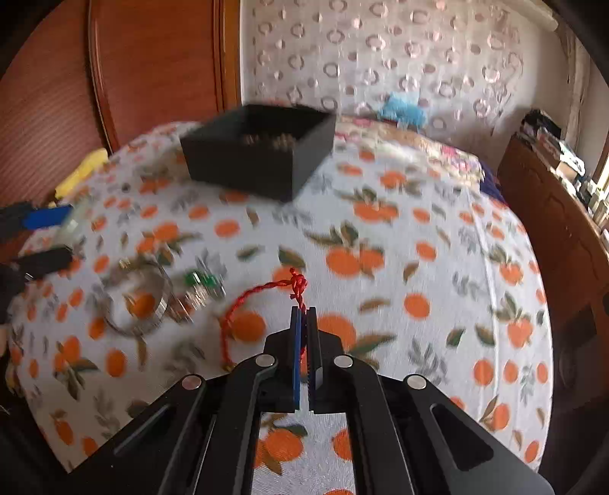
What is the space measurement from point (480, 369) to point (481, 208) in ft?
0.693

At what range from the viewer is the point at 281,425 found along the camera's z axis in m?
0.102

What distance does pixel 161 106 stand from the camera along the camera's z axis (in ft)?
2.448

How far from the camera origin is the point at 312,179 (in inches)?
9.41

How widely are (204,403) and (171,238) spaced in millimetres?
159

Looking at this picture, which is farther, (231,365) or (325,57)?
(325,57)

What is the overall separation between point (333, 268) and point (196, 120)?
125.7cm

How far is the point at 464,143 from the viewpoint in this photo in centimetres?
144.2

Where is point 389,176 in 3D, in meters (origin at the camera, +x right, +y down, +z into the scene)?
(0.102, -0.095, 0.254)

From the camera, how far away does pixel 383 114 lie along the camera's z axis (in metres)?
1.561

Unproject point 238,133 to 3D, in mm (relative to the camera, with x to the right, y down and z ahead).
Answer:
(-86, -164, 271)

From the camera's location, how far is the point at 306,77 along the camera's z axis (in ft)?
5.266

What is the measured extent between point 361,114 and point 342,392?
2.128 meters

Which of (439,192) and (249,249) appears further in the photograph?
(439,192)

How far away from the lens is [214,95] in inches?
40.25

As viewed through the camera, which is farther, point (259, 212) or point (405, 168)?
point (405, 168)

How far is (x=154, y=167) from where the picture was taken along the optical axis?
0.261 meters

